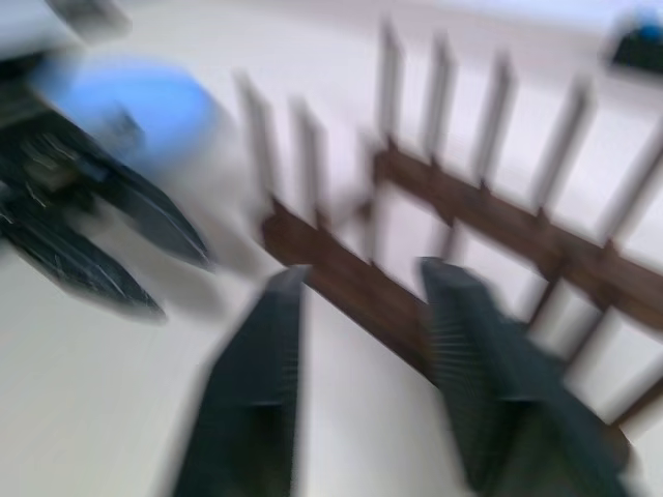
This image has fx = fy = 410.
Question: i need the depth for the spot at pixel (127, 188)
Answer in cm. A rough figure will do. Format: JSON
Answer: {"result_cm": 20}

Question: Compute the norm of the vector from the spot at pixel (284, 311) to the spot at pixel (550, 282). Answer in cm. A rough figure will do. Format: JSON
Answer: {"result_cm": 13}

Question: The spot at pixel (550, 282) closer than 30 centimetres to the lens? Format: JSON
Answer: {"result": true}

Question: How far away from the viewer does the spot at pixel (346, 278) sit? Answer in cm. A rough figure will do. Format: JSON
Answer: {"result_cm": 22}

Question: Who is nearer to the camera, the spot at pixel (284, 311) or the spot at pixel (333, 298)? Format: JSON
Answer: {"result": "spot at pixel (284, 311)"}

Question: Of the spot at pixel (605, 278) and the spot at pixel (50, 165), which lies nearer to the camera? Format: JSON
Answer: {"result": "spot at pixel (605, 278)"}

